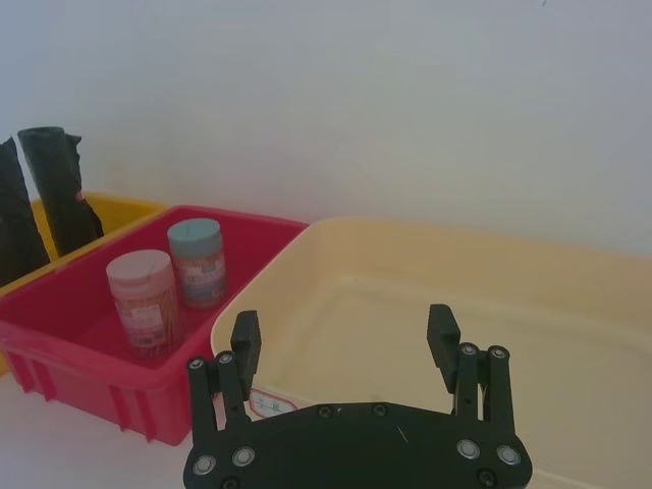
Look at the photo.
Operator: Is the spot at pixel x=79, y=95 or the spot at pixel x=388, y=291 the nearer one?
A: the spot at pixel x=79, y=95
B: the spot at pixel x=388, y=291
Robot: B: the spot at pixel x=388, y=291
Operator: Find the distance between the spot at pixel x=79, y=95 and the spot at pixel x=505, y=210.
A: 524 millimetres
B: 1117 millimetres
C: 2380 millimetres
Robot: A: 524 millimetres
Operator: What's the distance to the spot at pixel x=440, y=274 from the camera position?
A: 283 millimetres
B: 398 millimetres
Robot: B: 398 millimetres
